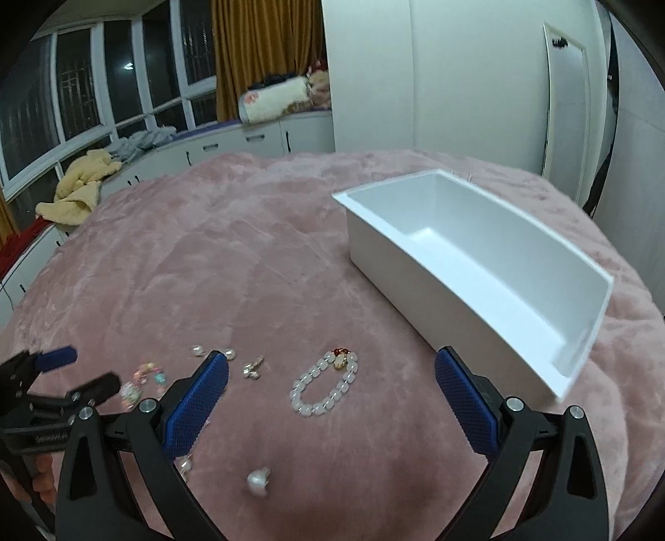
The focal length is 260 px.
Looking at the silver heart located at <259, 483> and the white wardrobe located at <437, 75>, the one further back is the white wardrobe.
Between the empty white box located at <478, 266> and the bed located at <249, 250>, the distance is 12.8 in.
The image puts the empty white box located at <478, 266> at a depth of 12.2 in.
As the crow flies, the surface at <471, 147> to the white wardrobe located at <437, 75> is 16.5 in.
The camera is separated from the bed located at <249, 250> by 14.0 in.
